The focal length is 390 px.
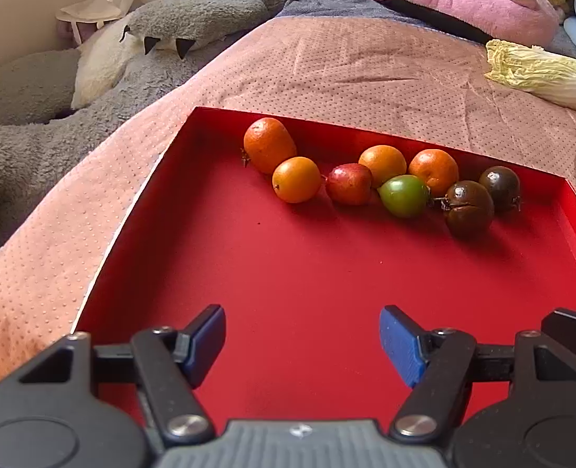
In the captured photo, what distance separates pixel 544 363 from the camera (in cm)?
7.7

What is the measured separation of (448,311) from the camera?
22.1 centimetres

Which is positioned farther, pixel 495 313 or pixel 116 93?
pixel 116 93

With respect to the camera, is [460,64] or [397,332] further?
[460,64]

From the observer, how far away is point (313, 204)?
269 millimetres

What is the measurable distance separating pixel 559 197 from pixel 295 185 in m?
0.25

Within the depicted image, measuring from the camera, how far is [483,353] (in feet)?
0.29

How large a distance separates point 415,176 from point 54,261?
260mm

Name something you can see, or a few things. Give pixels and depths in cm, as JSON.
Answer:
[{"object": "red tray", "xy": [296, 294], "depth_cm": 21.9}, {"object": "napa cabbage", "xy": [551, 76], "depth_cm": 42.7}]

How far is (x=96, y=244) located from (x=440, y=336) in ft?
0.72

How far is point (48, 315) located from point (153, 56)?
71.3 cm

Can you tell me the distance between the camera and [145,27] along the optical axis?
0.72m

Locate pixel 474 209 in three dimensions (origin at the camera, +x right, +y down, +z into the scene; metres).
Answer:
(0.127, -0.016, 0.245)

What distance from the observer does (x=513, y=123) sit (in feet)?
1.29

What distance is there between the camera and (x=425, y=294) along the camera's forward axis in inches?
8.97

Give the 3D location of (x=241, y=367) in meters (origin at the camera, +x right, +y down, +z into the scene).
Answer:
(-0.023, 0.066, 0.185)

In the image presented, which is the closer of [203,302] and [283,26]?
[203,302]

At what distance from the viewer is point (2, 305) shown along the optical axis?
0.19 metres
